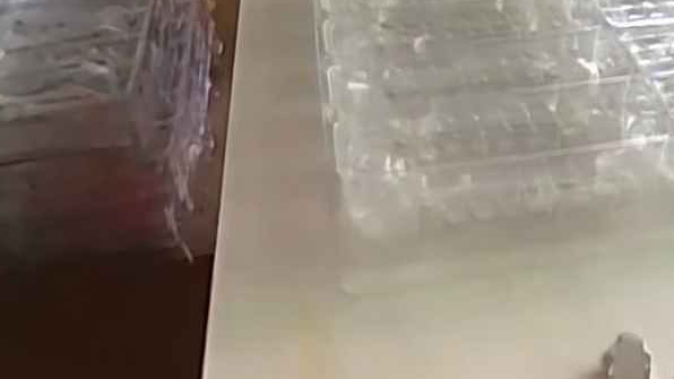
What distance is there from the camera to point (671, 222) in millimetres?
401

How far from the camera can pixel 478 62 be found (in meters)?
0.475

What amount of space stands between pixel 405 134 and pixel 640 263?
0.144 meters

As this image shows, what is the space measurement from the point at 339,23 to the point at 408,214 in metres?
0.160

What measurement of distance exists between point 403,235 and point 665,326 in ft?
0.457

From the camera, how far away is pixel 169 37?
843 mm

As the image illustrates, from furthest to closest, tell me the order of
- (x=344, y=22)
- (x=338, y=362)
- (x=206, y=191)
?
(x=206, y=191) → (x=344, y=22) → (x=338, y=362)

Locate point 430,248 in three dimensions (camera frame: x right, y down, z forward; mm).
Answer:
(49, 31, 410)

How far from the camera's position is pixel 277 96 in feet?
1.783

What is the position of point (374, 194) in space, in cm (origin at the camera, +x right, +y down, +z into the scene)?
(2.0, 0.2, 41.2)

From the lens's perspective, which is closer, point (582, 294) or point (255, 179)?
point (582, 294)

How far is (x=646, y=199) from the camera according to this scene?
0.394 metres

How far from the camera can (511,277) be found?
395mm

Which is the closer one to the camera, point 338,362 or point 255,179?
point 338,362

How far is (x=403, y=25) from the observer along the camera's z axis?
53.6 centimetres

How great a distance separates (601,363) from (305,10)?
356 millimetres

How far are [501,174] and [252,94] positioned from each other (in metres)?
0.217

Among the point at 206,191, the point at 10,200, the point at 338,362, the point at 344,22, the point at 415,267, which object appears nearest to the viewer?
the point at 338,362

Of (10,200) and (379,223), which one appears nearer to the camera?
(379,223)

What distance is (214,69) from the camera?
1.033 metres

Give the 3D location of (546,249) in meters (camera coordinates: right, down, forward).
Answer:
(0.110, 0.032, 0.402)

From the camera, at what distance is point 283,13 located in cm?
61.2

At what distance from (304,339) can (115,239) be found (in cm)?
41.1
